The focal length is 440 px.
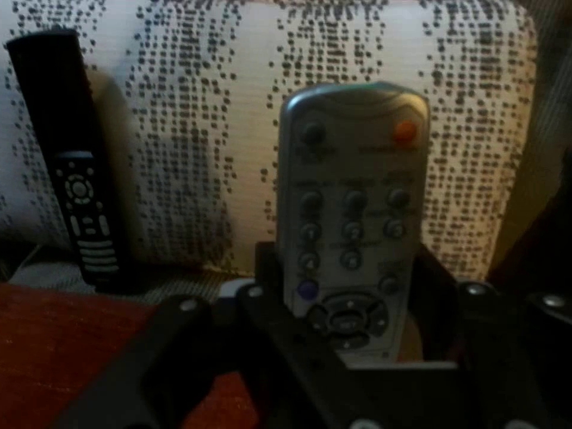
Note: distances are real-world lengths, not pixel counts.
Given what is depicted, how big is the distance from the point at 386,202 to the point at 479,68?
268mm

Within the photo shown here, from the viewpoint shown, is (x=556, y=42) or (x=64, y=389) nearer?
(x=64, y=389)

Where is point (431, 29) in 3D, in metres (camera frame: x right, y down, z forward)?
(0.116, -0.148, 0.358)

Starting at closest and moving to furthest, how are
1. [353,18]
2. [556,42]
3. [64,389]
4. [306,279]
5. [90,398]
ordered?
[90,398] → [306,279] → [64,389] → [353,18] → [556,42]

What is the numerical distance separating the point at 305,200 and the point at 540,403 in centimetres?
8.2

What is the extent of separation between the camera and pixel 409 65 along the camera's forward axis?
14.04 inches

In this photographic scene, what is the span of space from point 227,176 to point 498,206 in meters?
0.235

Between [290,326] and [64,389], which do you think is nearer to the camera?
[290,326]

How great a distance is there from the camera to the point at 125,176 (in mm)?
386

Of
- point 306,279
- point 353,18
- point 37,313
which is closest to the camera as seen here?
point 306,279

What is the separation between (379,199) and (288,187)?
3.0 centimetres

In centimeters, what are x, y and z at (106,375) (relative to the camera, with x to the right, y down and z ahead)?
(-3.8, 3.4, 8.9)

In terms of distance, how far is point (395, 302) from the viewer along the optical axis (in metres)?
0.158

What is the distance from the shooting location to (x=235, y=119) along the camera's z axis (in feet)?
1.178

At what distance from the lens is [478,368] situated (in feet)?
0.290

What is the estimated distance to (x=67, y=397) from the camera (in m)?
0.298

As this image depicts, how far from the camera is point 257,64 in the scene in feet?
1.167

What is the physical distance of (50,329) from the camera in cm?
32.8

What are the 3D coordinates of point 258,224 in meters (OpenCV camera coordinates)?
(-0.025, 0.009, 0.387)

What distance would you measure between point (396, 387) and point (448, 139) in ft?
1.012

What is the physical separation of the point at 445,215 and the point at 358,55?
0.152 m

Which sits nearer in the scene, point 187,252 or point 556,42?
point 187,252

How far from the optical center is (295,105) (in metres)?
0.132
